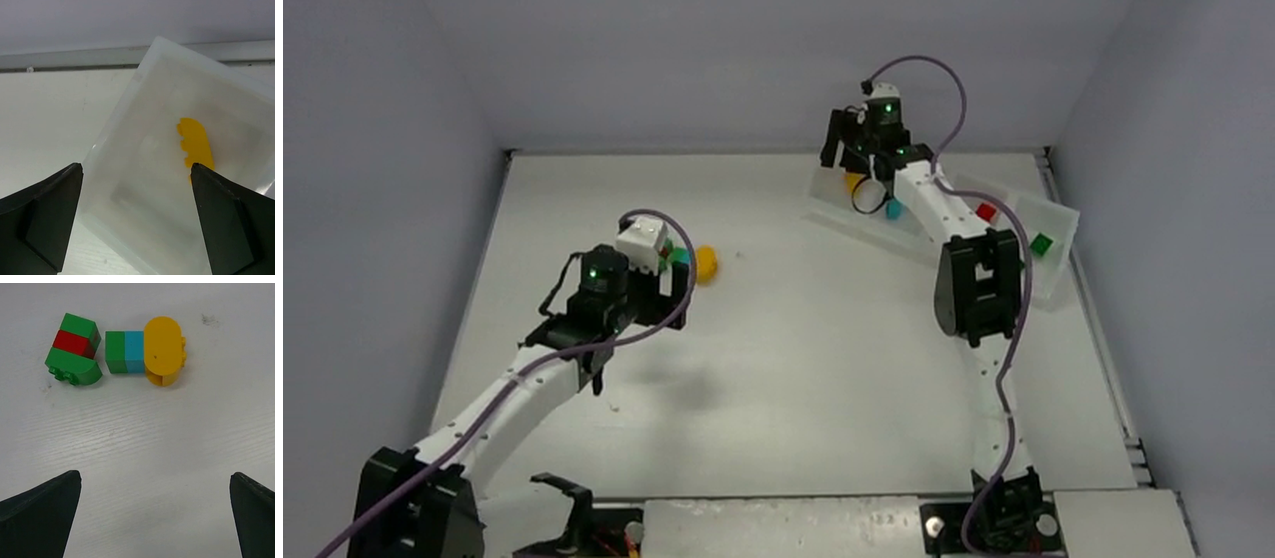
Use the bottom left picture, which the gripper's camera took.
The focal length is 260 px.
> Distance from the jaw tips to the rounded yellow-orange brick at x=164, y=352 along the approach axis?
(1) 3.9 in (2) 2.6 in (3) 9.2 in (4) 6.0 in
4
